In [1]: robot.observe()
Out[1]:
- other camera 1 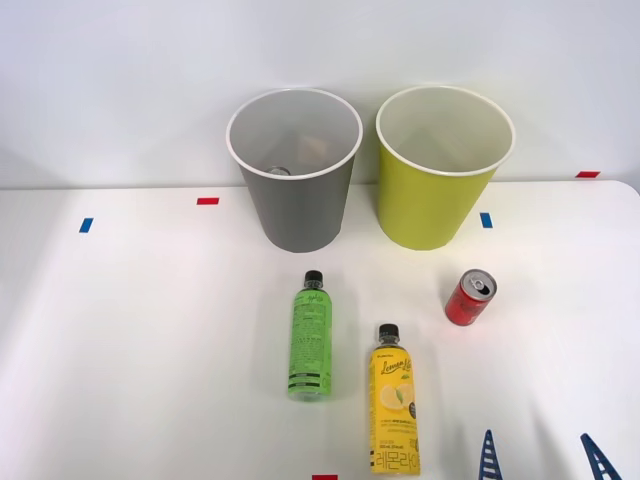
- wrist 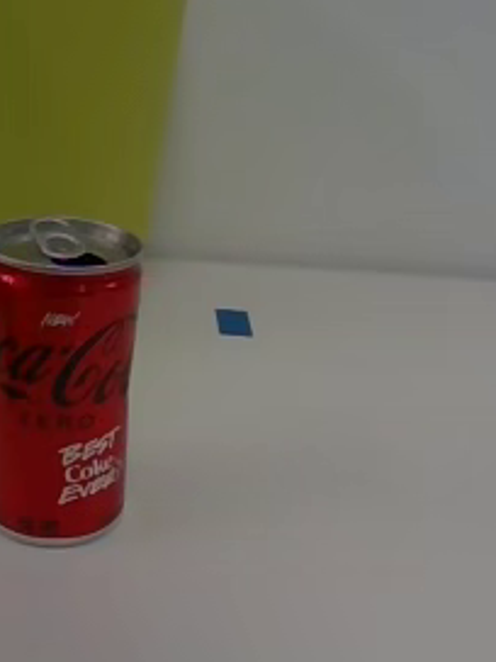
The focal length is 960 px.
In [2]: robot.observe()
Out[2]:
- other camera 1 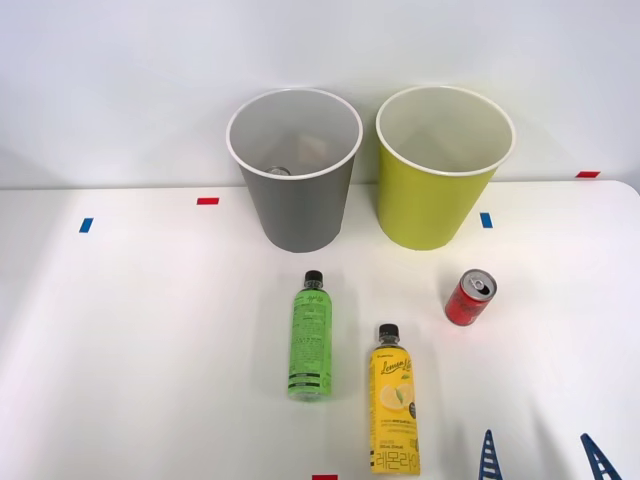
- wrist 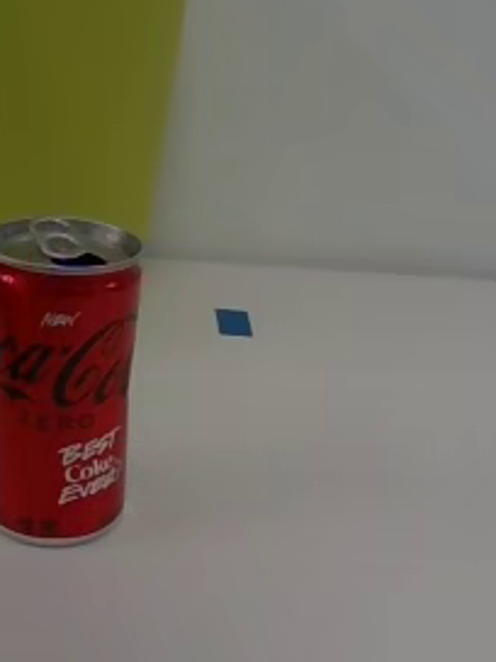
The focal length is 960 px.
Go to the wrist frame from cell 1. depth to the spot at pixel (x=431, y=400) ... 48.5 cm
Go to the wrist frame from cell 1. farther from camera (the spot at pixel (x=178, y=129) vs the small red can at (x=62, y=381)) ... the spot at pixel (x=178, y=129)
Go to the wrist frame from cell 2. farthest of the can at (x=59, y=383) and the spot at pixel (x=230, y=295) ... the spot at pixel (x=230, y=295)
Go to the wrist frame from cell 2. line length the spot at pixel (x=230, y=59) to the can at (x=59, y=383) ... 34.8 cm
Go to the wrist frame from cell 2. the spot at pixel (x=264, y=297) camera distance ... 59.0 cm
